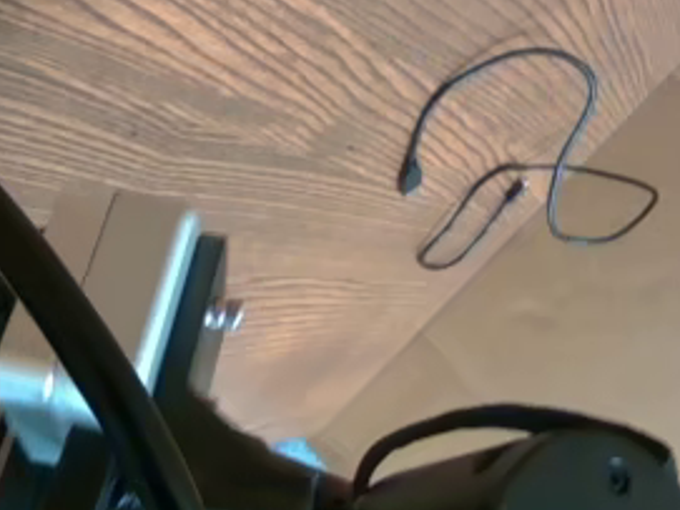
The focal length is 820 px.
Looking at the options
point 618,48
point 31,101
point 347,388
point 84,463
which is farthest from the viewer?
point 347,388

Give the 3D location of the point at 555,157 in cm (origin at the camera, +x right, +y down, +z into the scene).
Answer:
(20.3, -9.2, 82.9)

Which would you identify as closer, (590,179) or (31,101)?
(31,101)

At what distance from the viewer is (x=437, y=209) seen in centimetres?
70.6

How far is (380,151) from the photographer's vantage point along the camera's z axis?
1.778 ft

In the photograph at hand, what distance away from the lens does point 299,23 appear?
37.9 centimetres

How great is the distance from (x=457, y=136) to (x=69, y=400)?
20.60 inches

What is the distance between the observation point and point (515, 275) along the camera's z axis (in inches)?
37.40

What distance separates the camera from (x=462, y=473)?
0.170 metres

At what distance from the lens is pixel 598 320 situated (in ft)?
2.981

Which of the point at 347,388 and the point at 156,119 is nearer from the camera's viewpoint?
the point at 156,119

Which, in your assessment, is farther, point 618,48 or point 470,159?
point 618,48

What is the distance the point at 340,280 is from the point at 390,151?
15.0 cm

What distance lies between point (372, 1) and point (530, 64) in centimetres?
23.2

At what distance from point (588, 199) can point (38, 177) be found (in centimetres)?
71.2

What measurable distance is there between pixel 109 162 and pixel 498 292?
26.43 inches

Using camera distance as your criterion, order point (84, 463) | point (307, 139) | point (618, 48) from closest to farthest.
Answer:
point (84, 463) → point (307, 139) → point (618, 48)

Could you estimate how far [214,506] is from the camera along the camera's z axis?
130mm

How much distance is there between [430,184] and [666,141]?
36.6 cm

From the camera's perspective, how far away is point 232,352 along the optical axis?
2.038 feet

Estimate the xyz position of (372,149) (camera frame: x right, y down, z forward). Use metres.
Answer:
(0.018, -0.065, 0.529)

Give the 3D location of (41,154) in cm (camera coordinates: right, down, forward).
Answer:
(-11.9, -4.0, 31.6)

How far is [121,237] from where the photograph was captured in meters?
0.135
